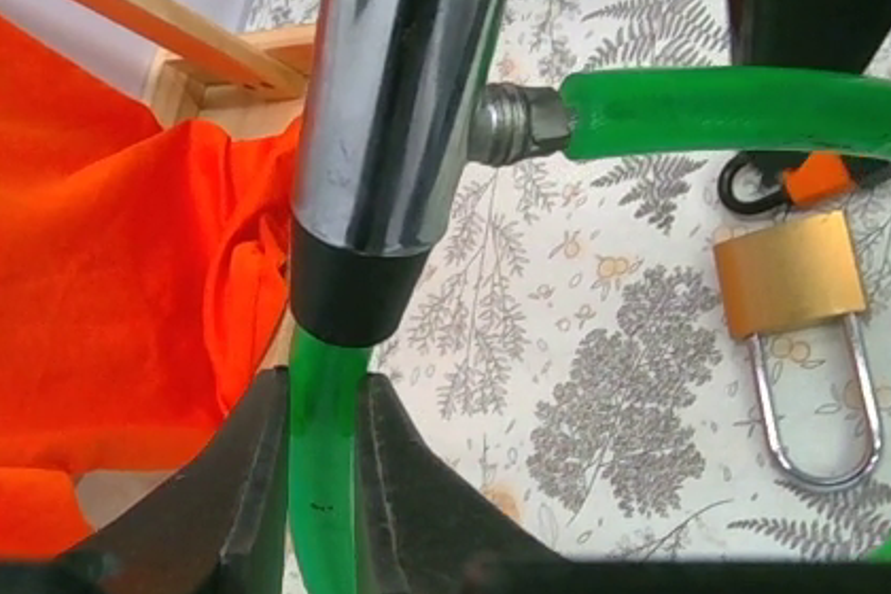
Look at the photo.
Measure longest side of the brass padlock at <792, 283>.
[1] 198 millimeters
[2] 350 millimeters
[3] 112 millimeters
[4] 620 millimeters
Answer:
3
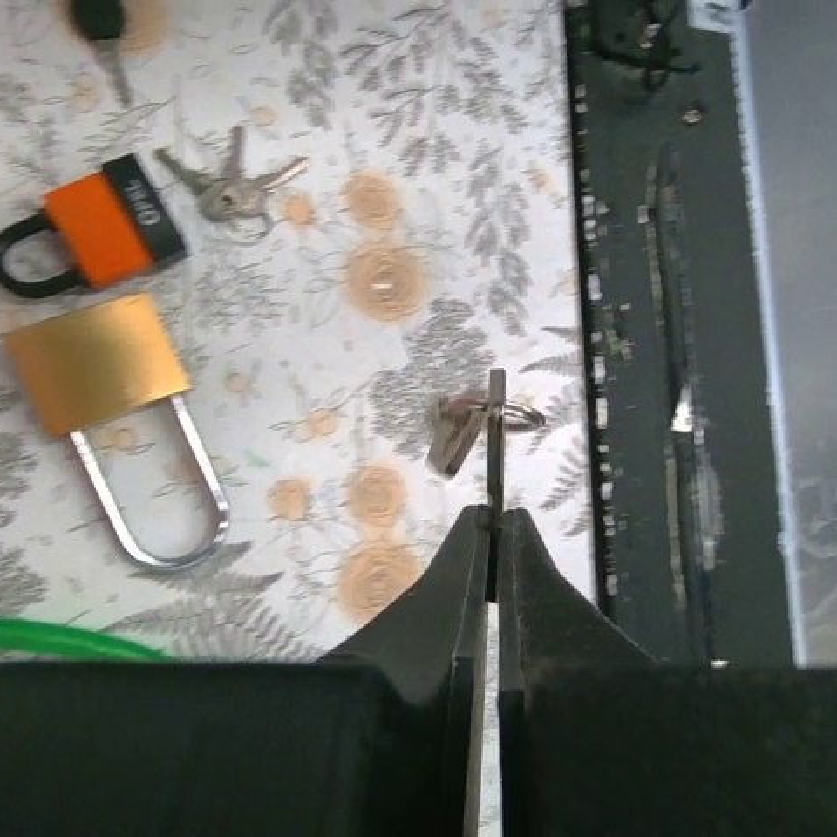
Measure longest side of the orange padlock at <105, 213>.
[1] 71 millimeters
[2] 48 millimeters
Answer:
1
